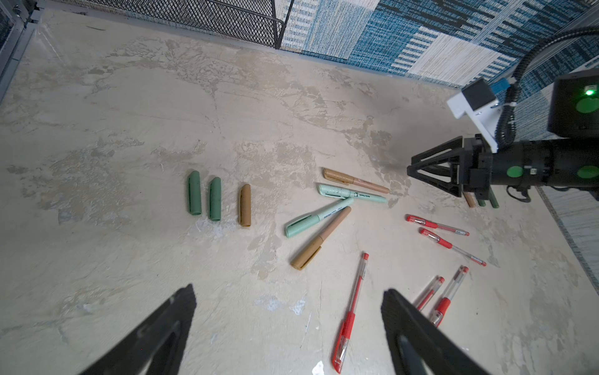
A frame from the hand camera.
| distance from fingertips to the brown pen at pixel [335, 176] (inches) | 11.6 |
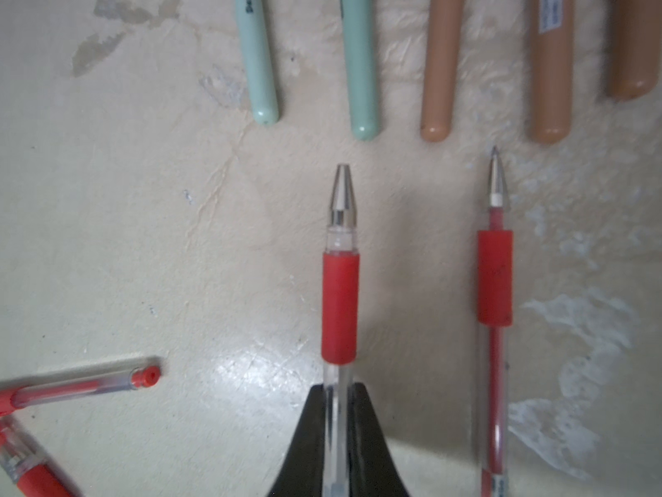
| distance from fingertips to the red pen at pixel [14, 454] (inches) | 7.3 |
